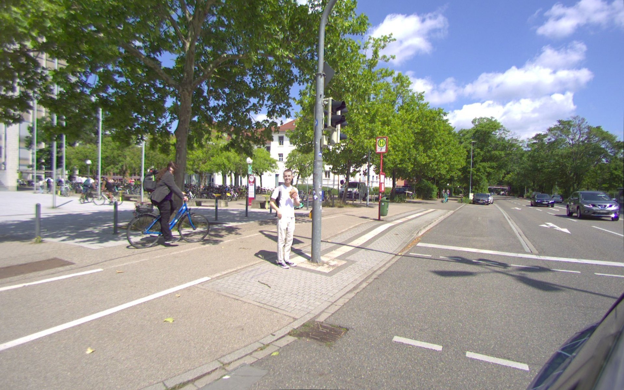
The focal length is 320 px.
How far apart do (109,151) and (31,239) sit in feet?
84.9

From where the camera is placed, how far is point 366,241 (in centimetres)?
880

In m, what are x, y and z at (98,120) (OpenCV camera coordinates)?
(-6.79, -2.21, 10.45)

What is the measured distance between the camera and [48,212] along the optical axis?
16.4 metres

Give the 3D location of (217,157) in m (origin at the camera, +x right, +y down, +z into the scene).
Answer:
(-7.36, -2.61, 26.23)

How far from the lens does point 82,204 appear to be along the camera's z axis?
68.8ft

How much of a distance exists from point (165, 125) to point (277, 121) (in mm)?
5204

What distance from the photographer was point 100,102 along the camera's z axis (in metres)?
9.86

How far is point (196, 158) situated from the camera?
27628 mm

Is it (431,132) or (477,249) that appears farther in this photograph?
(431,132)

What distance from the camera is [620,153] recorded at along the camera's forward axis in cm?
5844

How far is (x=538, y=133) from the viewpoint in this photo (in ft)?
212

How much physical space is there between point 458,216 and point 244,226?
13788 mm

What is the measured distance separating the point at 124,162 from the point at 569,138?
75.7 meters

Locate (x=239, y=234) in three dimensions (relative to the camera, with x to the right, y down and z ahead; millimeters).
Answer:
(-1855, 1132, 8768)

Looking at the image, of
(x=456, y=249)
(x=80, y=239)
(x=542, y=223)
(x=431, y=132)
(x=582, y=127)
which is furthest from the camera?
(x=582, y=127)

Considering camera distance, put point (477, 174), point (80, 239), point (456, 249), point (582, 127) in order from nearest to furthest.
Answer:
point (80, 239) < point (456, 249) < point (477, 174) < point (582, 127)

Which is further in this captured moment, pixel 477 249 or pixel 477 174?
pixel 477 174

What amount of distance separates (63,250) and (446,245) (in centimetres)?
891

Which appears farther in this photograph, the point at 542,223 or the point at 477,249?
the point at 542,223

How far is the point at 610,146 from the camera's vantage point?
184ft

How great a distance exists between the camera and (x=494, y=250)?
8.36 metres

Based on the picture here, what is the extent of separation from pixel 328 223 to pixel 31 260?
25.7 ft
